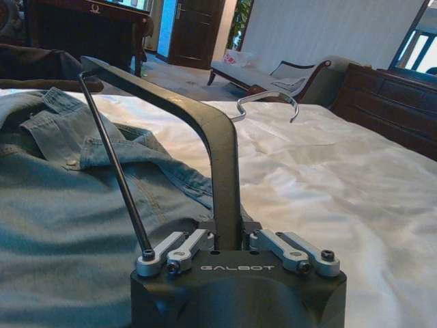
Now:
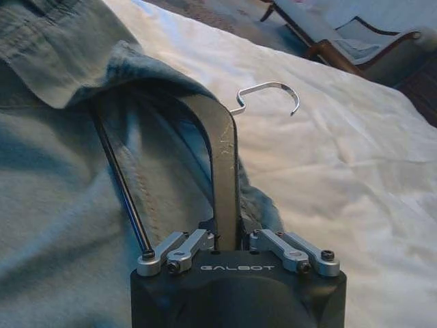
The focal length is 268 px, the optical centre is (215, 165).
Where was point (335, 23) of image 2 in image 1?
[269, 70]
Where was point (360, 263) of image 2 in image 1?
[277, 200]
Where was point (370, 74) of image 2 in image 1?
[305, 100]
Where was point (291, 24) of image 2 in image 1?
[233, 81]
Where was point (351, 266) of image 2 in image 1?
[271, 203]
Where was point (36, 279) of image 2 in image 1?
[93, 217]
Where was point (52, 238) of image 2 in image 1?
[95, 204]
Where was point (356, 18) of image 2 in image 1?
[282, 62]
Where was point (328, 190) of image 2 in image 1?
[252, 169]
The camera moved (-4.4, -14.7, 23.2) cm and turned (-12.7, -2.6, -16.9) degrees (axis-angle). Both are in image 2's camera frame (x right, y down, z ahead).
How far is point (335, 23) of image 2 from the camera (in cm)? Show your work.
In image 1: (269, 70)
Lens distortion: small
With the camera's turn undone = (269, 70) rotated by (12.7, 2.6, 16.9) degrees = (326, 21)
Disparity in x = 326 - 335 = -9 px, too small to triangulate
Depth: about 339.5 cm
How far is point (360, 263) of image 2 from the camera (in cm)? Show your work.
In image 1: (277, 200)
Lens distortion: small
With the camera's turn undone = (277, 200) rotated by (12.7, 2.6, 16.9) degrees = (285, 160)
Disparity in y = 160 - 263 = -103 px
Pixels from centre = 160 - 165 = -5 px
Depth = (focal length * move down - pixels from centre * move ahead) / disparity = (268 * (-14.7) - (-5) * 23.2) / (-103) = (-3939.6 - (-116)) / (-103) = -3823.6 / (-103) = 37.1 cm
